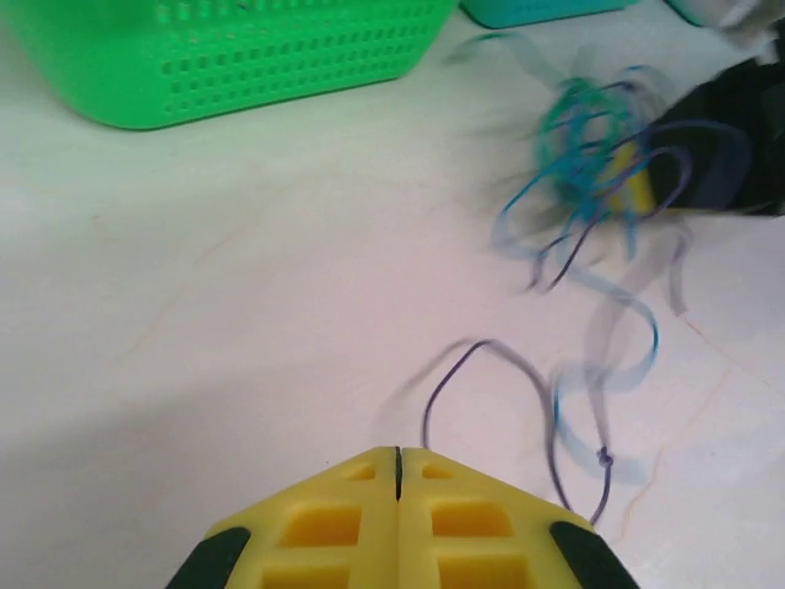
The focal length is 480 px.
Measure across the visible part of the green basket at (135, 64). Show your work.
True size ≈ 17.6 cm
Opposite edges: (38, 64), (413, 64)
Apparent size = 413 - 38 = 375 px
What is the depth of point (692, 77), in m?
0.402
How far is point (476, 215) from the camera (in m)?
0.253
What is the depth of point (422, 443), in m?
0.187
